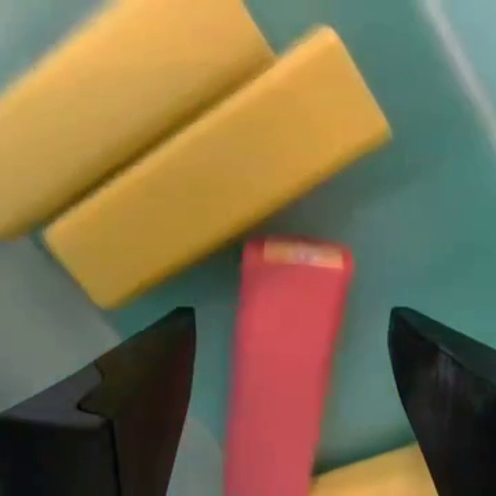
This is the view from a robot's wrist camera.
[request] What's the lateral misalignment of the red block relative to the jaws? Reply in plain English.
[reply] 0.1 inches to the left.
